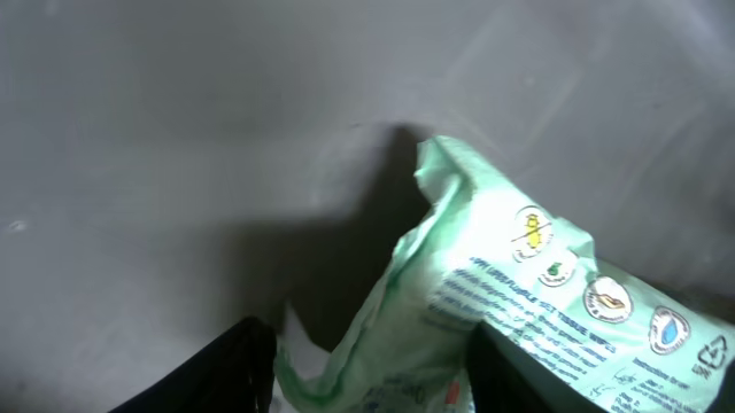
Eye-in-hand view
How far off is the surface at [637, 256] from whoever took this picture? -> 11.9 centimeters
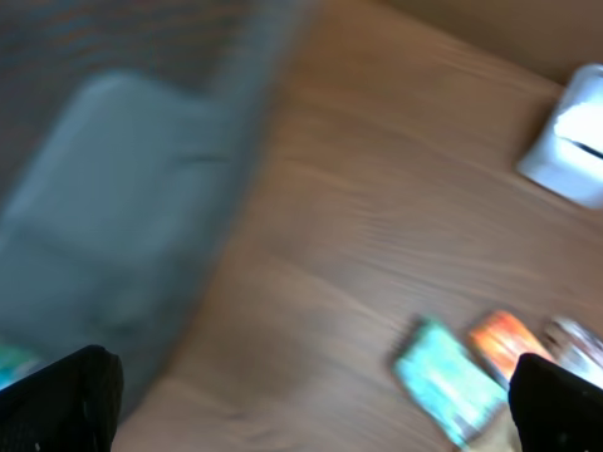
How far off is the surface at [494, 28] from whoever took this picture? -> 51.3 centimeters
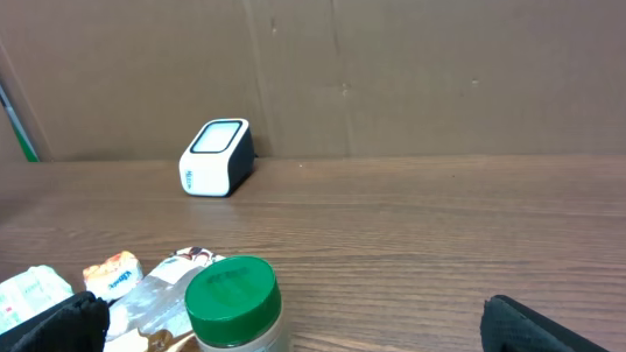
How far off is the surface at [279, 180] from whoever took this picture? -> 60.8 centimeters
